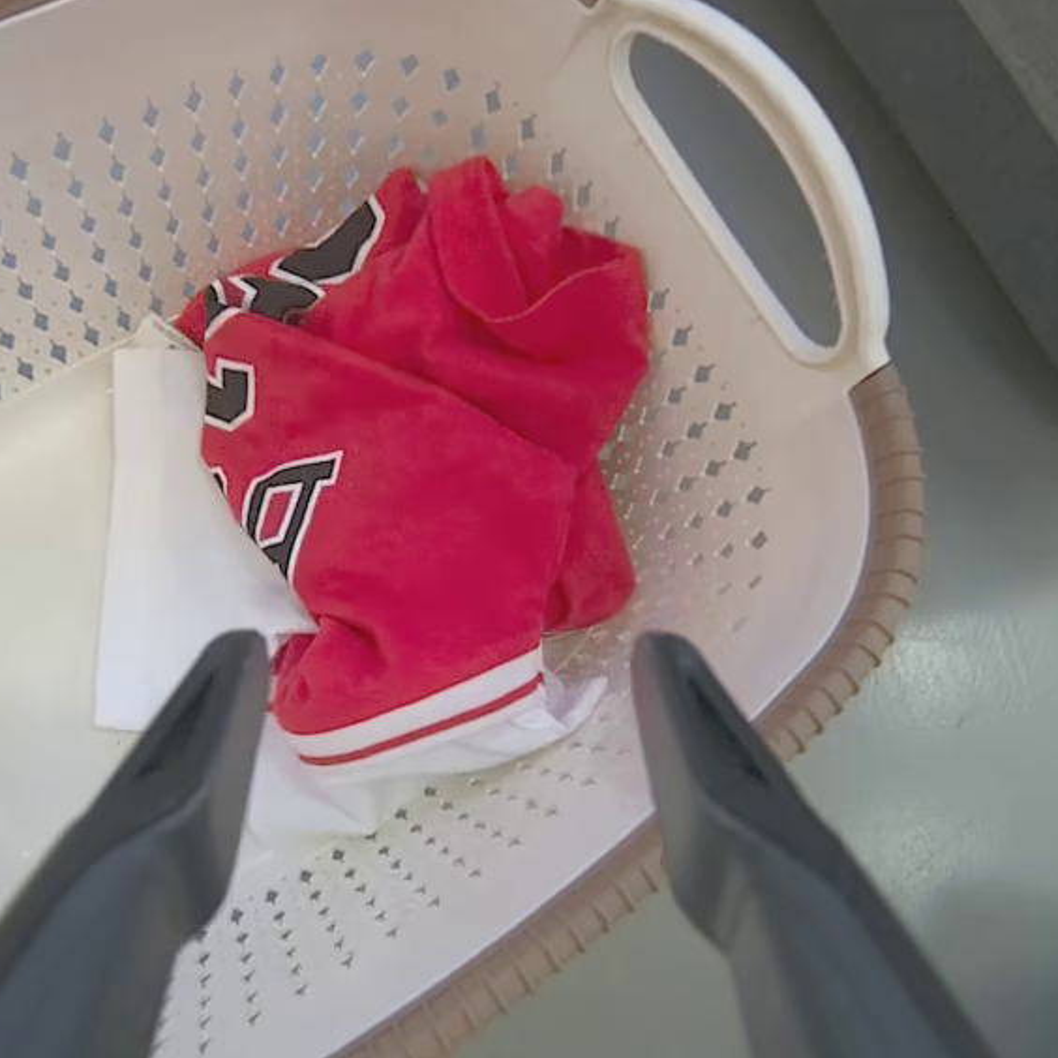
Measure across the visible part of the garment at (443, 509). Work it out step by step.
Physical size ~ 16.9 cm
Endpoints: (391, 176), (478, 726)
Apparent size = sqrt((478 - 391)**2 + (726 - 176)**2) = 557 px
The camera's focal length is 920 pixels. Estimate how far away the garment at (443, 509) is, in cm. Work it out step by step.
Depth = focal length * physical size / apparent size = 920 * 16.9 / 557 = 27.9 cm
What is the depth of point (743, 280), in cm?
22.7
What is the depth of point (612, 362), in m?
0.27
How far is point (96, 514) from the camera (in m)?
0.30
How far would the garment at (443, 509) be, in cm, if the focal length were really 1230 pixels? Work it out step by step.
Depth = focal length * physical size / apparent size = 1230 * 16.9 / 557 = 37.3 cm
